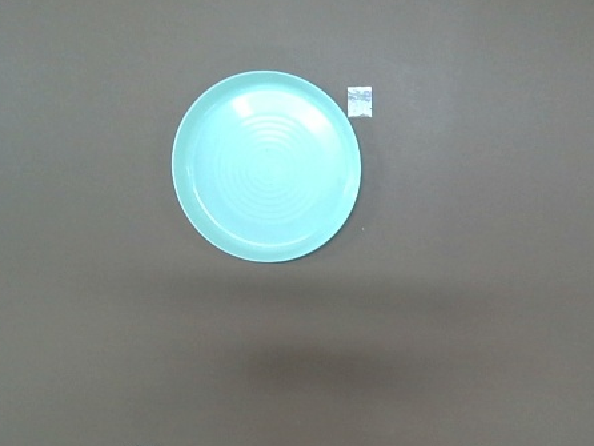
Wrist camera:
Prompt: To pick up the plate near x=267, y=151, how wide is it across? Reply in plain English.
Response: Somewhere near 18.5cm.

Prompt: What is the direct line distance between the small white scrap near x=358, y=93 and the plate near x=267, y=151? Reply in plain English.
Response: Somewhere around 10.7cm.

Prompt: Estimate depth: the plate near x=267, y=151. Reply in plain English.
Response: It's roughly 51.2cm from the lens.

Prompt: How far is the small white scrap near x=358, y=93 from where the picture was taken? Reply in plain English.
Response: Approximately 50.6cm.

